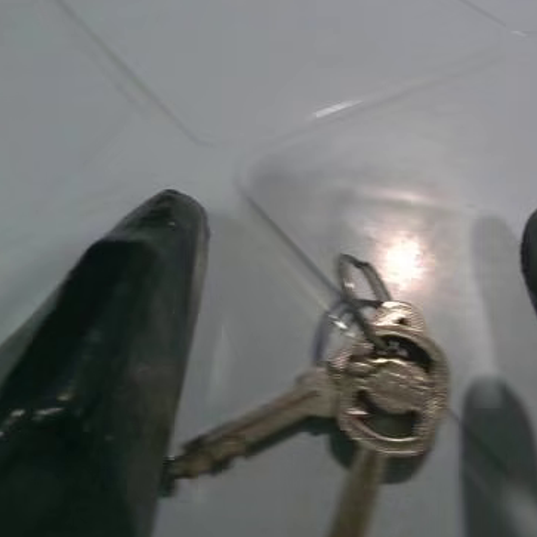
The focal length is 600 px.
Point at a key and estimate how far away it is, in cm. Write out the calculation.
Location: (209, 453)
Opposite edges: (180, 477), (337, 383)
Apparent size = √((337 - 180)² + (477 - 383)²) = 183 px
Actual size ≈ 3.0 cm
Depth = focal length · actual size / apparent size = 600 · 3.0 / 183 = 9.8 cm
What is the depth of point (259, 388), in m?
0.11
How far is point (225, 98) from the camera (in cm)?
15.9
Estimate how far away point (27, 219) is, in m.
0.13
